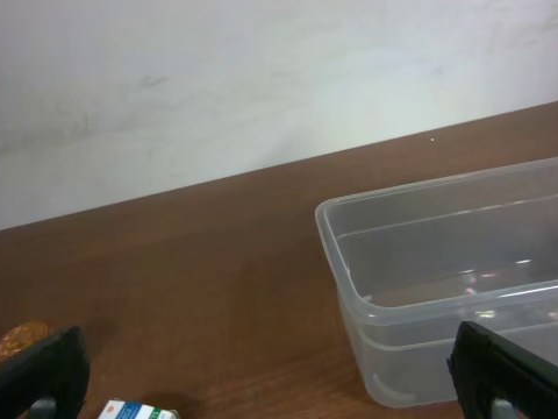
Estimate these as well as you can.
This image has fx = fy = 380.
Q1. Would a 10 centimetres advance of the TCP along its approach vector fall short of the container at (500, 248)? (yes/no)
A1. yes

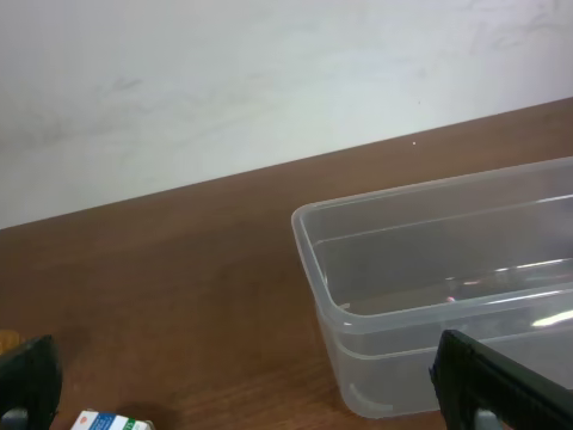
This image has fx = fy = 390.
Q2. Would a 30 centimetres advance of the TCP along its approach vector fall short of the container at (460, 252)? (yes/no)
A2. no

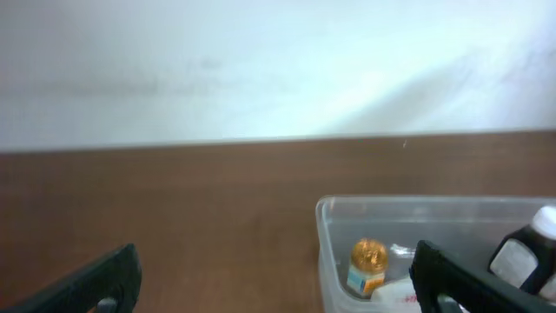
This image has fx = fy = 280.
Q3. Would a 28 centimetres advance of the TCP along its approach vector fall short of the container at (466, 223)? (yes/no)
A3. no

